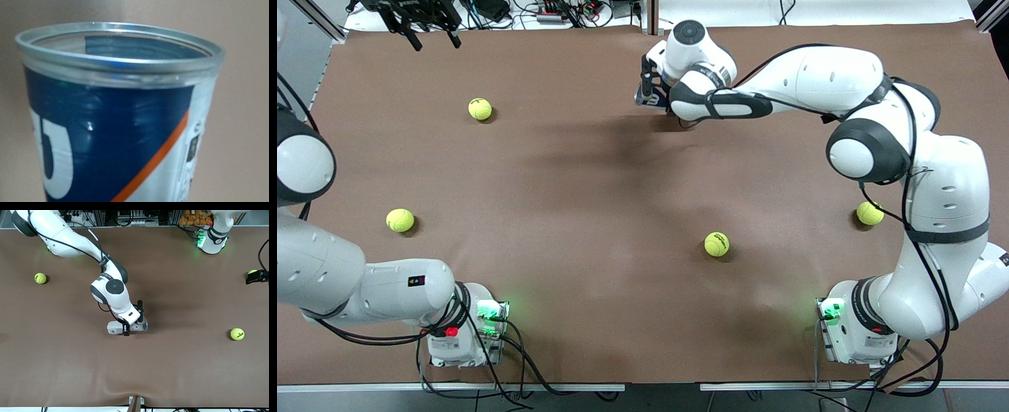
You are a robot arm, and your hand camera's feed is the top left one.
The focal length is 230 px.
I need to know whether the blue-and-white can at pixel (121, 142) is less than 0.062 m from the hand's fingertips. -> no
